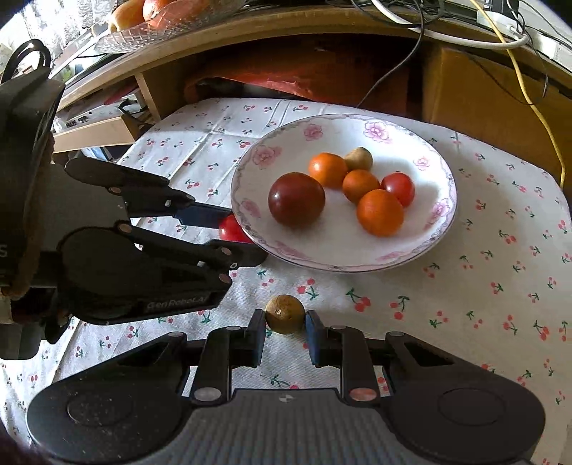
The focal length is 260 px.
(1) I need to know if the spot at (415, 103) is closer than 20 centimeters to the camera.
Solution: No.
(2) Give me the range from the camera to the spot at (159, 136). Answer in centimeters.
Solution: About 34 centimeters.
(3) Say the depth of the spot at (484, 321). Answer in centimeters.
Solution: About 15 centimeters.
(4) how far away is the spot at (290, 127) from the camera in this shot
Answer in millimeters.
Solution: About 249 millimeters.
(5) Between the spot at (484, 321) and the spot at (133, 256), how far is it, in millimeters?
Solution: About 221 millimeters.
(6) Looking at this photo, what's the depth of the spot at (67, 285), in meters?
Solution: About 0.07 meters.
